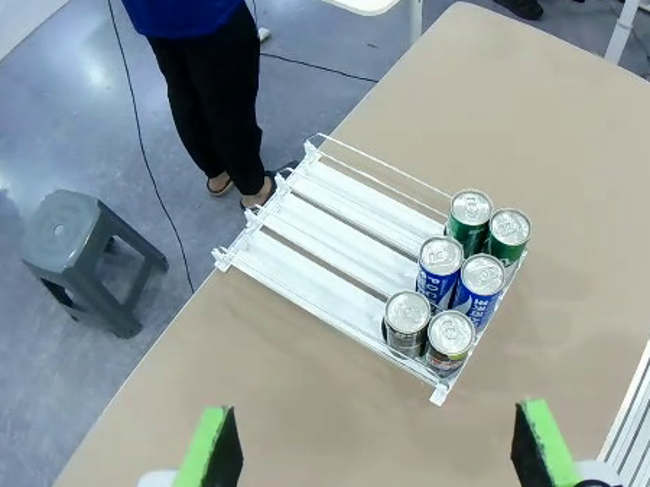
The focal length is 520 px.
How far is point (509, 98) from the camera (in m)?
0.884
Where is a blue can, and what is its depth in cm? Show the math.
Position in the image: (480, 286)
Endpoints: (458, 284), (498, 298)
Span in pixels = √((498 − 458)² + (298 − 284)²) = 42 px
Physical span ≈ 4.8 cm
Depth = focal length × physical span / span in pixels = 520 × 4.8 / 42 = 59.4 cm
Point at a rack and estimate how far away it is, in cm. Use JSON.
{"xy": [335, 240], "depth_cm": 75.4}
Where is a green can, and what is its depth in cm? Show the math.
Position in the image: (470, 210)
Endpoints: (448, 219), (488, 226)
Span in pixels = √((488 − 448)² + (226 − 219)²) = 41 px
Physical span ≈ 4.8 cm
Depth = focal length × physical span / span in pixels = 520 × 4.8 / 41 = 60.9 cm
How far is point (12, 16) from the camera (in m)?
2.655
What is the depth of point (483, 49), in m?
0.947
